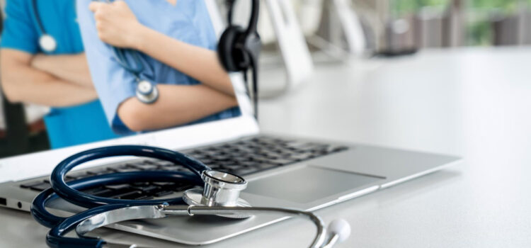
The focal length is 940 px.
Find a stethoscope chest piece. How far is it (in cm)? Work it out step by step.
Location: (219, 193)
Opposite edges: (185, 191), (250, 204)
Size in the image = sqrt((250 - 185)^2 + (204 - 191)^2) = 66 px
Real size ≈ 4.3 cm
Depth = focal length * real size / size in the image = 940 * 4.3 / 66 = 61.2 cm
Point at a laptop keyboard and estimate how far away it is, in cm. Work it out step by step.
Location: (209, 156)
Opposite edges: (23, 187), (345, 147)
Size in the image = sqrt((345 - 23)^2 + (187 - 147)^2) = 324 px
Real size ≈ 28.1 cm
Depth = focal length * real size / size in the image = 940 * 28.1 / 324 = 81.5 cm
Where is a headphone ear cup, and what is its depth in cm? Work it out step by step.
Location: (230, 49)
Opposite edges: (230, 71), (231, 26)
Size in the image = sqrt((231 - 230)^2 + (71 - 26)^2) = 45 px
Real size ≈ 4.6 cm
Depth = focal length * real size / size in the image = 940 * 4.6 / 45 = 96.1 cm
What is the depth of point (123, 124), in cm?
84.3
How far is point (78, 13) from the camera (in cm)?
83.3
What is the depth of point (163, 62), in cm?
88.4
